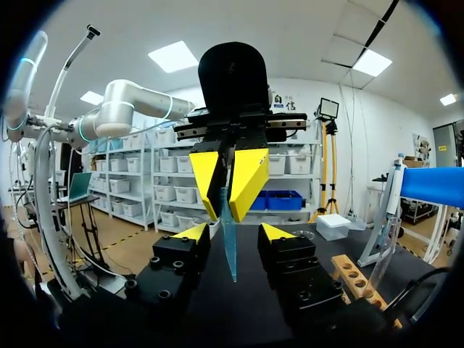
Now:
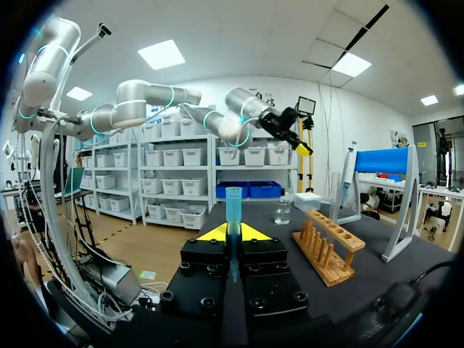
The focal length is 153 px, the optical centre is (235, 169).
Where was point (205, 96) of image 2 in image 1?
hidden
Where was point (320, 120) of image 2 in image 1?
[343, 124]
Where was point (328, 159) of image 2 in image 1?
[352, 166]
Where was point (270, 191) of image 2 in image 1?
[290, 202]
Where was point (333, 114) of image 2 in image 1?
[356, 117]
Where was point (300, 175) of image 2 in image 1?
[323, 185]
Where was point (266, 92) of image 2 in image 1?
[286, 95]
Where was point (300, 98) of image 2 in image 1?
[322, 99]
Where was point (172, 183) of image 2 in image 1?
[185, 191]
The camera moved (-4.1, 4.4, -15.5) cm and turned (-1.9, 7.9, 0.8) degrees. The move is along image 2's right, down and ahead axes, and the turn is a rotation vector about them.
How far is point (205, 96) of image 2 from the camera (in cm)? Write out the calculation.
In image 1: hidden, so can't triangulate
Depth by eye ~ 251.4 cm
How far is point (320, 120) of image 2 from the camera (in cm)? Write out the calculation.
In image 1: (343, 124)
Lens distortion: too large to triangulate
Depth by eye ~ 243.6 cm
